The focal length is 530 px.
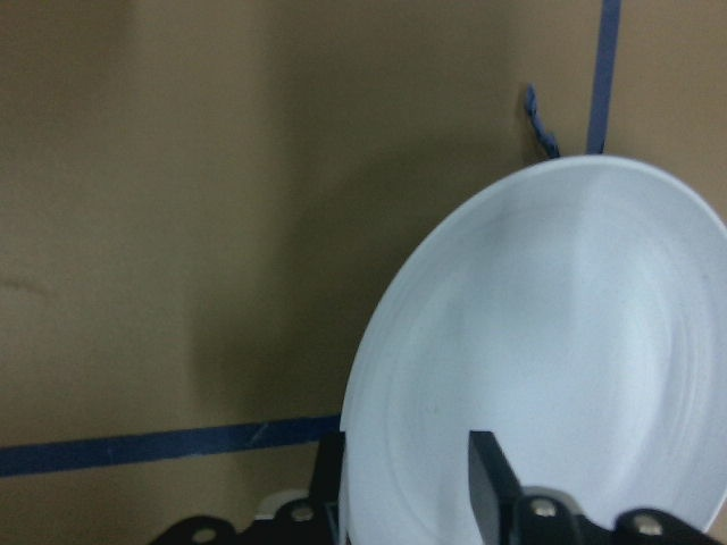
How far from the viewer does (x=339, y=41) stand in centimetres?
18.9

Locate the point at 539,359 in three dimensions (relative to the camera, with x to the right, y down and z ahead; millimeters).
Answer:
(74, 38, 228)

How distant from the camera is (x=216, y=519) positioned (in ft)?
0.355

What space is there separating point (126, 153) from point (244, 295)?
0.202 ft

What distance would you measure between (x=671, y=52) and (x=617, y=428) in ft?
0.580

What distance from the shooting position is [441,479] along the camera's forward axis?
21.6cm

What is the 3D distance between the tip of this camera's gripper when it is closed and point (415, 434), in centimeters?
4.8

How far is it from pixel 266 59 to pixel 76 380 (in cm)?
12.7

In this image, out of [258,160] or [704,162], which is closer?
[258,160]

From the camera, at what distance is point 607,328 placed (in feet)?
0.781

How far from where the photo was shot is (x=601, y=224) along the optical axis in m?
0.221

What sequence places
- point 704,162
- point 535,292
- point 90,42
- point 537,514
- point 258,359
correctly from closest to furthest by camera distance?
point 537,514
point 90,42
point 258,359
point 535,292
point 704,162

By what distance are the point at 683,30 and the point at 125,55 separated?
0.780 ft

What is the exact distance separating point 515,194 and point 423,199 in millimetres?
36

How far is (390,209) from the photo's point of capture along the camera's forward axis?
0.671ft

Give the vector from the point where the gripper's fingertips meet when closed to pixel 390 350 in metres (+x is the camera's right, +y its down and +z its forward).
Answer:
(-0.004, -0.029, 0.035)

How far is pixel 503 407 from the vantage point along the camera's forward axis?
0.223 meters

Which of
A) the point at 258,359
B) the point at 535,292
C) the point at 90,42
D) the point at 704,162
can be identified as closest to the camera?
the point at 90,42

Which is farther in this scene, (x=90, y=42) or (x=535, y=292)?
(x=535, y=292)

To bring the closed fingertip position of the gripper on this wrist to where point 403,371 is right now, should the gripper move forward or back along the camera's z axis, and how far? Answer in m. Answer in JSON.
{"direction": "forward", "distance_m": 0.041}

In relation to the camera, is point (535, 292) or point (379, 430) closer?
point (379, 430)

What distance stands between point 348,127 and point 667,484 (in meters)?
0.226

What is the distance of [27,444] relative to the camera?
17.4 cm

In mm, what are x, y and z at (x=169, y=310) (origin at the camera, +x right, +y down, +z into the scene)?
(-69, 14, 183)

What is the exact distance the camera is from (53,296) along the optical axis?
171 mm

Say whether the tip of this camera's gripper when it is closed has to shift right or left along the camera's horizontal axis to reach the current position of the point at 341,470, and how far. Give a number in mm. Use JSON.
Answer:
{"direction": "left", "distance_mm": 19}

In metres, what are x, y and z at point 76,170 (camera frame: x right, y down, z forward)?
(-0.093, -0.032, 0.168)
